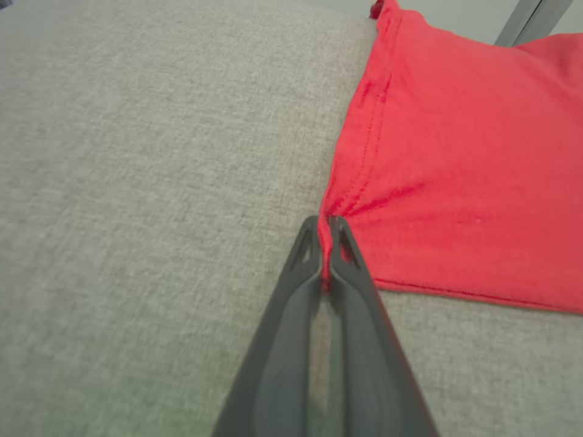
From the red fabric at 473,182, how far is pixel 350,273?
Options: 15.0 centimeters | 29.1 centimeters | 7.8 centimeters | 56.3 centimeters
7.8 centimeters

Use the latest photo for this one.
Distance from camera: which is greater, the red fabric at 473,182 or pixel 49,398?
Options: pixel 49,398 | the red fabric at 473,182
the red fabric at 473,182

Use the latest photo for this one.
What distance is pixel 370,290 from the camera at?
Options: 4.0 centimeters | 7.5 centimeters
7.5 centimeters

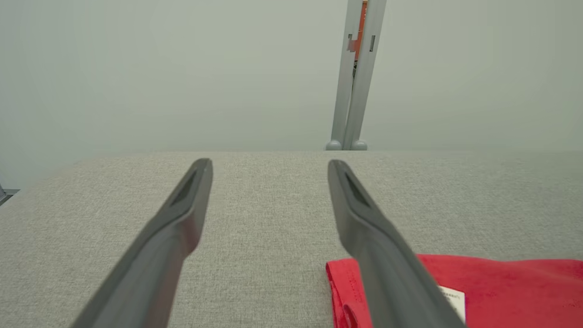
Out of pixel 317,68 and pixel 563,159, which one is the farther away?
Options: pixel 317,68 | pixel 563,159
pixel 317,68

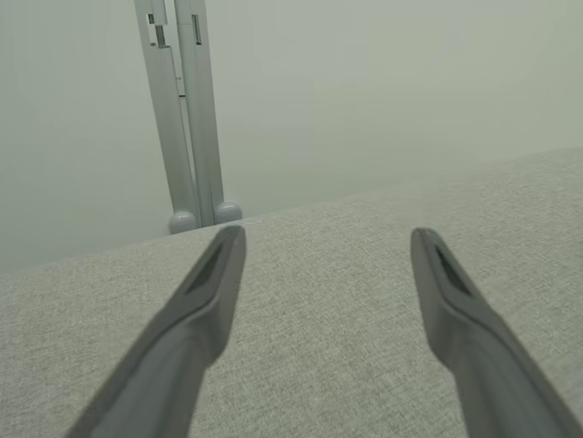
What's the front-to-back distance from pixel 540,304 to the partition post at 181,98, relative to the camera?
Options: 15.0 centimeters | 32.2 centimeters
32.2 centimeters

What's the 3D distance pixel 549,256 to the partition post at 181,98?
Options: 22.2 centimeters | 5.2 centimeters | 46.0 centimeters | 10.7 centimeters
46.0 centimeters

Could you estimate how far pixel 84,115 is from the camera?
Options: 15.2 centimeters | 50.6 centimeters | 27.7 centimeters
50.6 centimeters

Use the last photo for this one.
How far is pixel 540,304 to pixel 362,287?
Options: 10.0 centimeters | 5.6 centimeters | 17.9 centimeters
10.0 centimeters

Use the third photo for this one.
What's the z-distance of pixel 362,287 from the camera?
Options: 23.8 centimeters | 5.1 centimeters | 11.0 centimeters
23.8 centimeters

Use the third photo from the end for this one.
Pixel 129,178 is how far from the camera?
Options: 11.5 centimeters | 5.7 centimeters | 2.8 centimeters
11.5 centimeters

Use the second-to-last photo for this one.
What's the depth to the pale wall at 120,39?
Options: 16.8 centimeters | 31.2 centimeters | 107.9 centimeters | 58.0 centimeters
58.0 centimeters

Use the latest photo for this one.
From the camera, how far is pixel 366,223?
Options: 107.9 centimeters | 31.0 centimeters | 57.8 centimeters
31.0 centimeters

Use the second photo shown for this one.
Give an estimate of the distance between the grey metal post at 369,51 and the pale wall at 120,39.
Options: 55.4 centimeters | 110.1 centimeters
55.4 centimeters

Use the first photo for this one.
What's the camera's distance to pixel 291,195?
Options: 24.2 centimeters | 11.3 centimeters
11.3 centimeters

